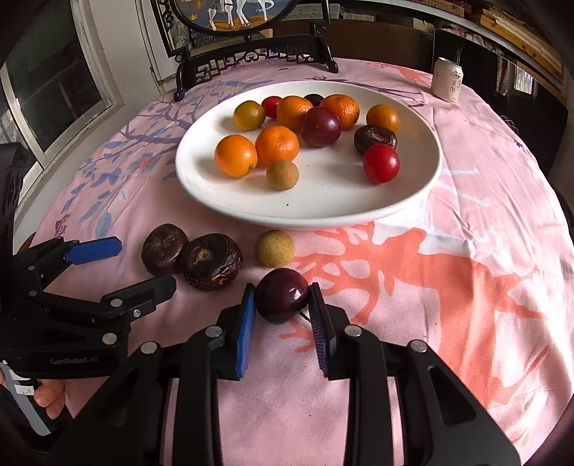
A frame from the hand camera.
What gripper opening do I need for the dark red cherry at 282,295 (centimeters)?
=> Something like 3.0cm.
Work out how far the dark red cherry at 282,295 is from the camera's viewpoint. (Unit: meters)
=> It's about 0.109m away.
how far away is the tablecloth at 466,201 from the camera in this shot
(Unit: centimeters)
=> That's 15.3cm.
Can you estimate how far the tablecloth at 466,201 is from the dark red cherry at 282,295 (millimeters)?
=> approx 188mm
